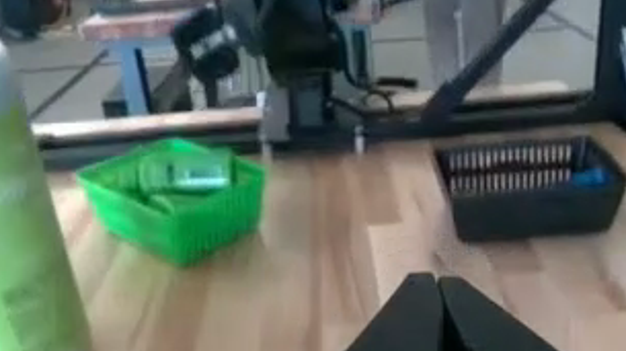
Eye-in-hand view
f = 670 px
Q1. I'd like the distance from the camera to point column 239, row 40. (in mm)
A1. Depth: 609 mm.

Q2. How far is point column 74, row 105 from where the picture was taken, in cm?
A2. The depth is 412.3 cm.

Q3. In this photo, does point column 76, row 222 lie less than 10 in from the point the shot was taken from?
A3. no

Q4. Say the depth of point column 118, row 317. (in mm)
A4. 516 mm or so.

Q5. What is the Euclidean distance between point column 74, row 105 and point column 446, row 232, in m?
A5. Looks like 3.884 m.

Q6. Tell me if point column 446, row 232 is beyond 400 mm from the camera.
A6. yes

